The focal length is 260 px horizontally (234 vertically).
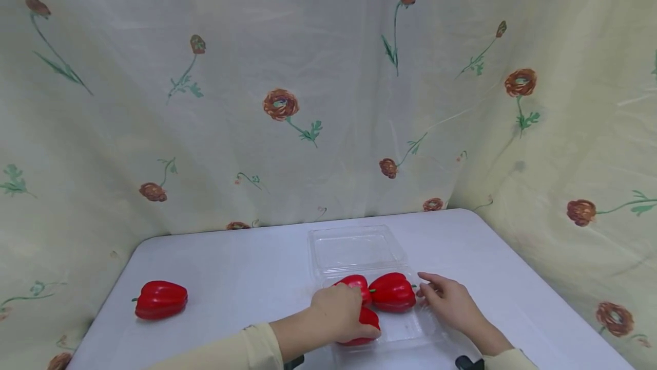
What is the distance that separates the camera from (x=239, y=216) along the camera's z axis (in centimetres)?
73.6

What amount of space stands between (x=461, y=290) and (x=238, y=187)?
54.3 centimetres

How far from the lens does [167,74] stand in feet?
1.504

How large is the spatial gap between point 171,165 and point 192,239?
0.822 feet

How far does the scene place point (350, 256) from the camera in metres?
0.669

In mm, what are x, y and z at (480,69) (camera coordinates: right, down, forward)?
(350, -279, 573)

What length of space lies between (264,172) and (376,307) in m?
0.423

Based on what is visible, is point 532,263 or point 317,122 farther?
point 532,263

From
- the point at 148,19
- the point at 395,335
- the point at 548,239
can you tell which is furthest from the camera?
the point at 548,239

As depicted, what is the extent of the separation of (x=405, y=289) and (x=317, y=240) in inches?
10.20

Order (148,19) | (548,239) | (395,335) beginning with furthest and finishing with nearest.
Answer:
(548,239) → (395,335) → (148,19)

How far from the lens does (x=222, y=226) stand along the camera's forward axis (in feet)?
2.456

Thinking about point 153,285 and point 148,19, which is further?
point 153,285

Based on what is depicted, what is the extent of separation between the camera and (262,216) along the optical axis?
29.79 inches

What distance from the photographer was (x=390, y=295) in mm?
531

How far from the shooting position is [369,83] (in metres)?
0.555

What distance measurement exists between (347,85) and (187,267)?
0.594 m

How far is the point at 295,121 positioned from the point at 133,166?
373 mm

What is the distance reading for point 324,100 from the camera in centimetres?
56.0

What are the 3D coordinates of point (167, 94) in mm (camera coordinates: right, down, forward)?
(-278, -180, 476)

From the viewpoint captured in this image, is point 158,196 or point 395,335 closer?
point 395,335

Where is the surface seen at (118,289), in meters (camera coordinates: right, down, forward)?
(-0.452, 0.262, 0.586)

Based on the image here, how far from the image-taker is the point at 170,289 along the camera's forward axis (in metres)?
0.544
